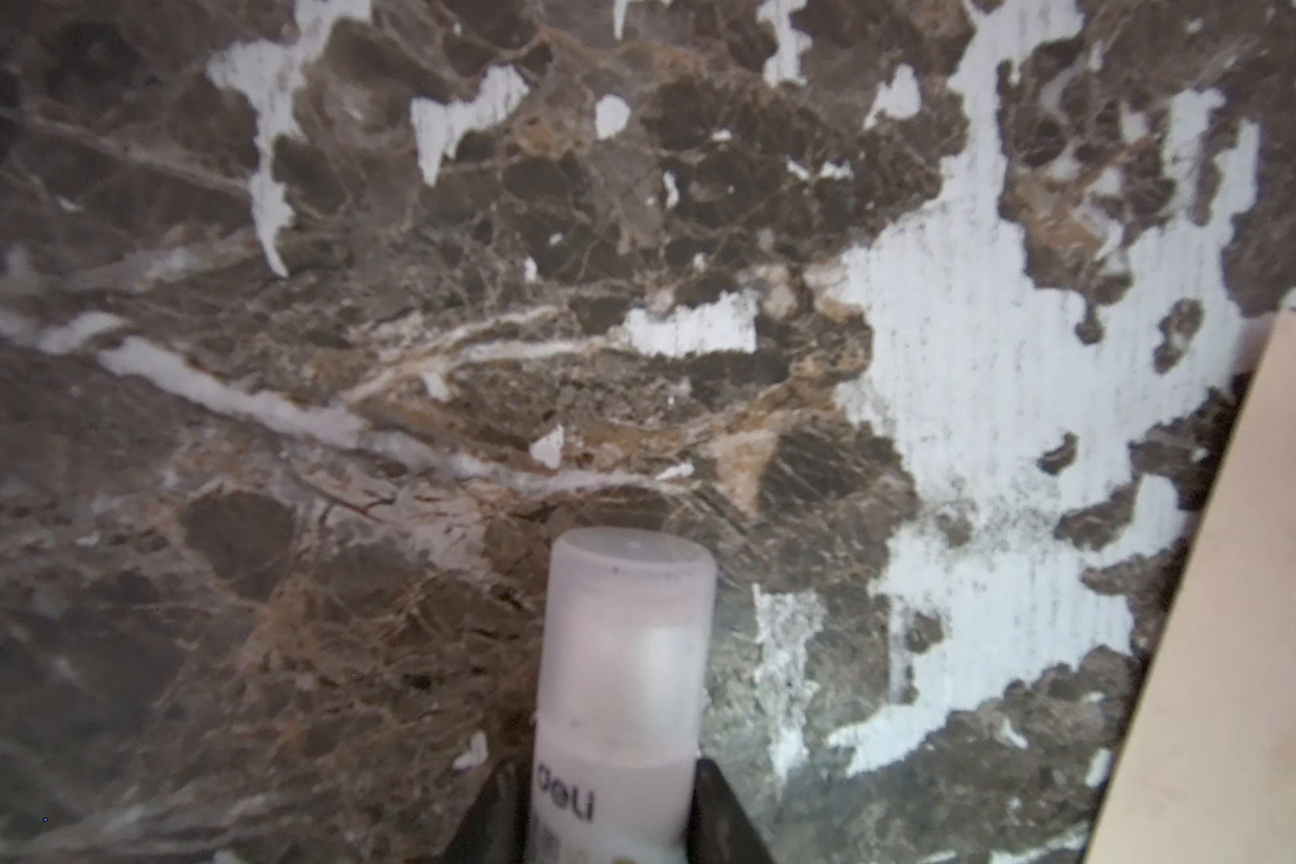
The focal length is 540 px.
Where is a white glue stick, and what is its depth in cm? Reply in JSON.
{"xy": [631, 580], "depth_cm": 7.5}
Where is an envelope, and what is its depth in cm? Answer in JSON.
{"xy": [1241, 852], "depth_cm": 12.0}
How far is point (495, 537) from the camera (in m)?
0.093
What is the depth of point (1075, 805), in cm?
11.6
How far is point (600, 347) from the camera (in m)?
0.092
